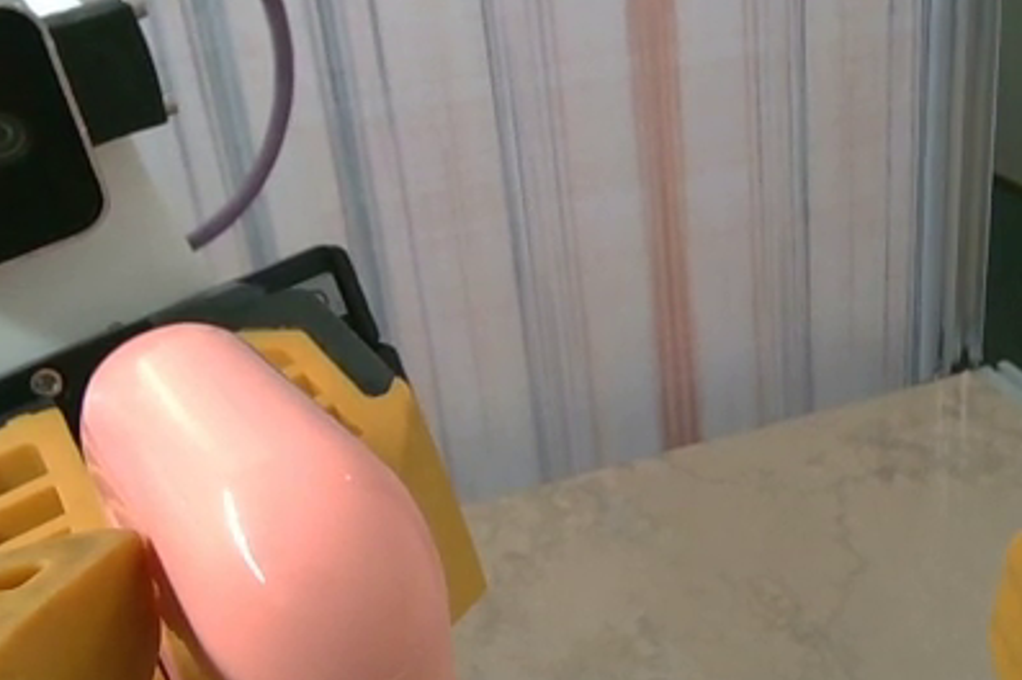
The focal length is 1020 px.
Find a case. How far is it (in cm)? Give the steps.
Position in the image: (292, 604)
Endpoints: (179, 633), (427, 526)
Size in pixels = sqrt((427 - 179)**2 + (633 - 526)**2) = 270 px
Physical size ~ 2.3 cm
Distance = focal length * physical size / size in pixels = 1020 * 2.3 / 270 = 8.7 cm
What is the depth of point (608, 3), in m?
0.719
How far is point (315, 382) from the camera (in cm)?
15.0
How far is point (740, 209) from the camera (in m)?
0.800
